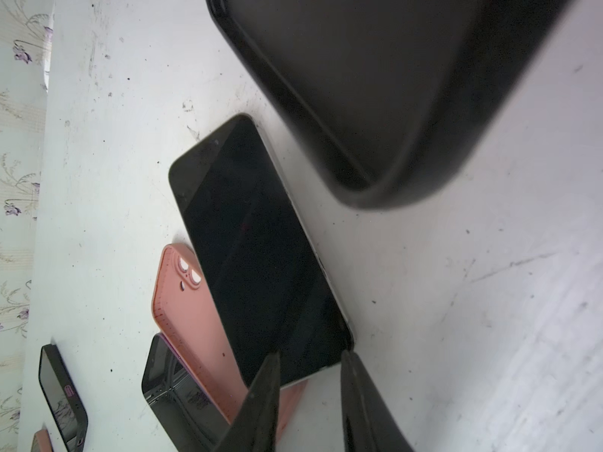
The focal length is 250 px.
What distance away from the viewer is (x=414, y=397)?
0.397 feet

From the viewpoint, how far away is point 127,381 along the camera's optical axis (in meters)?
0.29

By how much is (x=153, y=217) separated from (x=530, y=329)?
275mm

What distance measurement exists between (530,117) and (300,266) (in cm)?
11.8

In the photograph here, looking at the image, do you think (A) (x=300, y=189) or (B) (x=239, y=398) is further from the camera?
(B) (x=239, y=398)

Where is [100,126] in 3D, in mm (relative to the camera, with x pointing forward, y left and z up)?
(300, 230, 107)

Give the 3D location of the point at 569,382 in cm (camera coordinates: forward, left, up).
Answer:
(9.0, -9.9, -5.4)

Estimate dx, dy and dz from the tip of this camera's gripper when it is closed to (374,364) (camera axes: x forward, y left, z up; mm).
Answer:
(37, -35, -17)

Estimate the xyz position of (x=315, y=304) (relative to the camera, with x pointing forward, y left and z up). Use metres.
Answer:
(0.139, -0.008, -0.040)

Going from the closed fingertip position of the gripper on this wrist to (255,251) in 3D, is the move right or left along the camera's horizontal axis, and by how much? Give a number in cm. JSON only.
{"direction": "left", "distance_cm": 3.0}

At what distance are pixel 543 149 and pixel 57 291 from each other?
56.6 centimetres

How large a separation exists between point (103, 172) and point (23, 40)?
28.9 centimetres

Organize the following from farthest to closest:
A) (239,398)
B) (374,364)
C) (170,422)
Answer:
(170,422)
(239,398)
(374,364)

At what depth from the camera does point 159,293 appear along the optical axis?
0.23 m

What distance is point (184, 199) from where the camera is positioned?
6.77 inches

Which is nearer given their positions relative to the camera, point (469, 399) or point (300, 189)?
point (469, 399)

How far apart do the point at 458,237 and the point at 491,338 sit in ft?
0.13

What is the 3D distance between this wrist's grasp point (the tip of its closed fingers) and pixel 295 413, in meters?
0.09

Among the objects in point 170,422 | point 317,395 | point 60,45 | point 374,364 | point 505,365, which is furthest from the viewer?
point 60,45

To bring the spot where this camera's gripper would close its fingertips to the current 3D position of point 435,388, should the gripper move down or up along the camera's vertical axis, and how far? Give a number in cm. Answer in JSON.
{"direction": "down", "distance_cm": 2.1}

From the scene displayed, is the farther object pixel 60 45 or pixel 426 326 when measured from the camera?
pixel 60 45

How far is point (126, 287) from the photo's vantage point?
0.28m

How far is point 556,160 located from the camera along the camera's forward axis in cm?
8.9

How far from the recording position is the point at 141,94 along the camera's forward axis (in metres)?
0.25

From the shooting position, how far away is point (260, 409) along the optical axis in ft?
0.22

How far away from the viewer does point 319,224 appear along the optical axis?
5.74 inches
